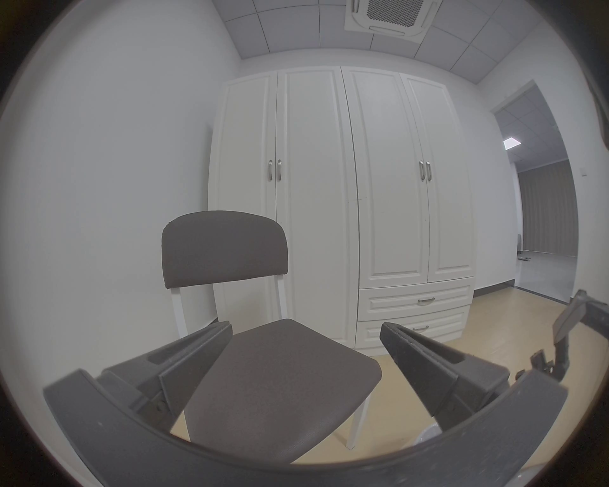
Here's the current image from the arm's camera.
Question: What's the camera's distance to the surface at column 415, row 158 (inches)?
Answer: 28.1 inches

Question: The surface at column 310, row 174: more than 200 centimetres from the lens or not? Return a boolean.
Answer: false

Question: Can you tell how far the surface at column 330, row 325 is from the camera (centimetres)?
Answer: 81.1 centimetres

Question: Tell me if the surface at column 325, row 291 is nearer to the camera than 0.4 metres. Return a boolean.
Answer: false

